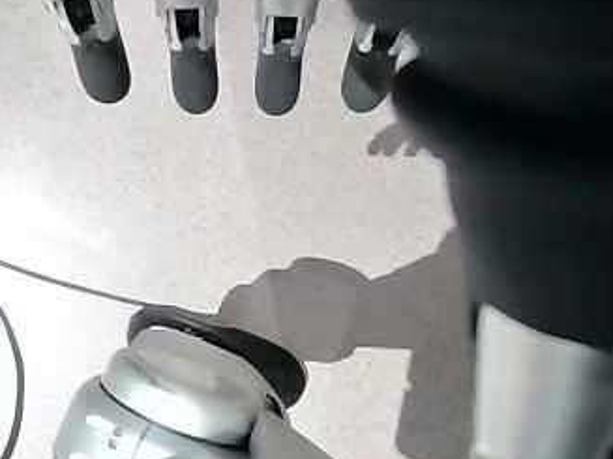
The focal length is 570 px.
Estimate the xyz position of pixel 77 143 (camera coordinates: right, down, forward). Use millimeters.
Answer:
(-247, -93, 594)

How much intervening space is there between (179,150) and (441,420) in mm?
424

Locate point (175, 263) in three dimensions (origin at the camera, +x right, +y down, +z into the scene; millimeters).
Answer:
(-144, 37, 609)

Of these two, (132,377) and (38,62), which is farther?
(38,62)

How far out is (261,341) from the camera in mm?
619

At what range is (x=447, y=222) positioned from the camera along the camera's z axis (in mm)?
695

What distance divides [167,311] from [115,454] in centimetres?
37.7

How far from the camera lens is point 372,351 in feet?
2.16

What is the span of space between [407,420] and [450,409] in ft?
0.17

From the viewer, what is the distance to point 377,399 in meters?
0.66

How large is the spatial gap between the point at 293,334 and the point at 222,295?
0.301 ft

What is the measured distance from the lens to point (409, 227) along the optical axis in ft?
2.24

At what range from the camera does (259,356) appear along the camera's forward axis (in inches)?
24.01

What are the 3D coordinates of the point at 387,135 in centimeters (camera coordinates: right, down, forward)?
(9.0, -10.7, 69.1)

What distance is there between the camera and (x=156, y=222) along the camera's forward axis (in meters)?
0.61

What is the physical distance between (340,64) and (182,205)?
247mm

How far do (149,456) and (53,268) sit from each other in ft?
1.33

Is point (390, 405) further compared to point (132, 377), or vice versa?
point (390, 405)

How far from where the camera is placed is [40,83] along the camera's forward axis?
23.21 inches

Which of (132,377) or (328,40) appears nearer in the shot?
(132,377)

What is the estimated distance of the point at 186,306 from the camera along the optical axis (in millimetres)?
607
